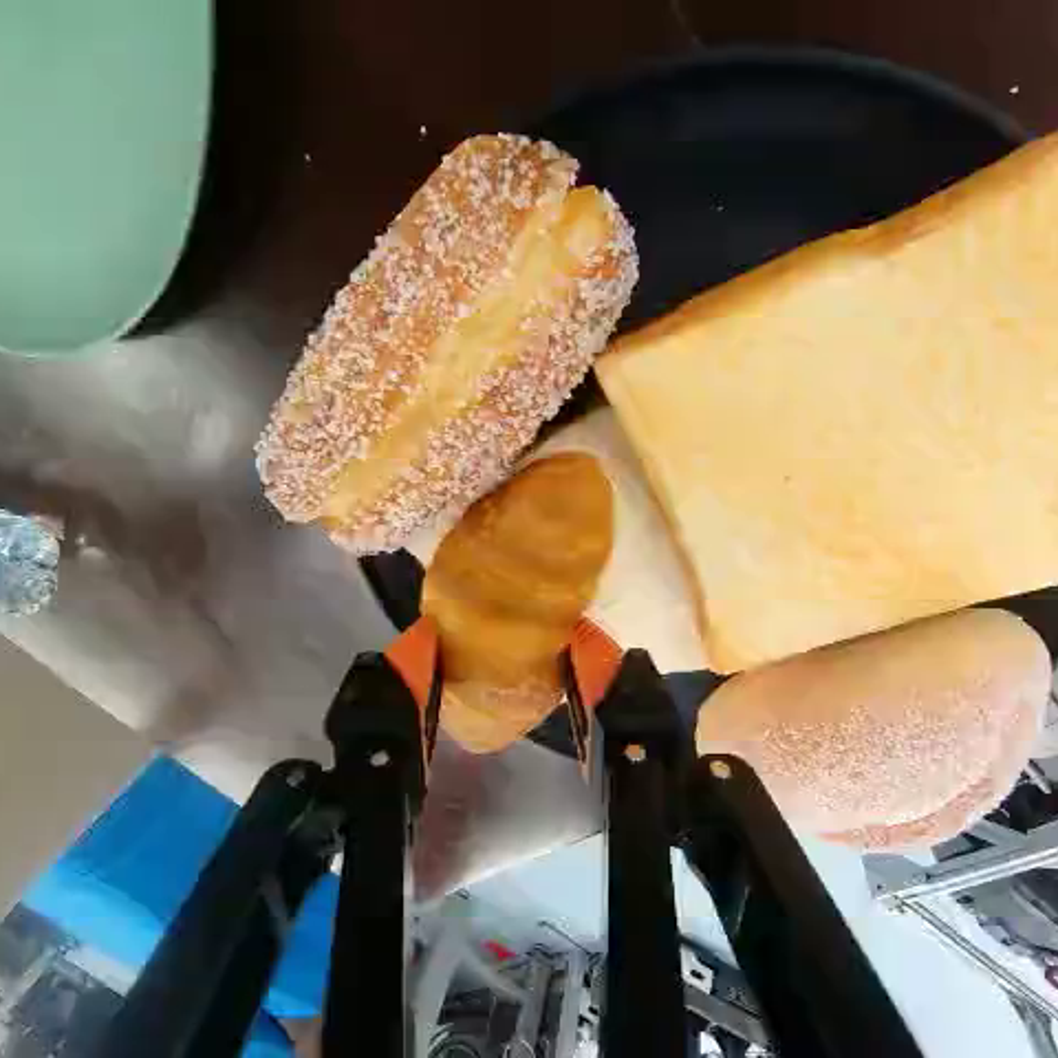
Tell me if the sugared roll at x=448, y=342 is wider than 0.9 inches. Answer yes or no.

yes

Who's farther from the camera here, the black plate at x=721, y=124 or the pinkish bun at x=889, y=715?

That would be the pinkish bun.

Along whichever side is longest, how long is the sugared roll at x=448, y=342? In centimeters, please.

11.7 centimeters.

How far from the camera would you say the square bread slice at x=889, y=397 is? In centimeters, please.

It's roughly 12.8 centimeters from the lens.

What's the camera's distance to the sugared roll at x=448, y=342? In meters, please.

The depth is 0.123 meters.

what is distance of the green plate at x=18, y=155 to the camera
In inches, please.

Close to 7.6 inches.

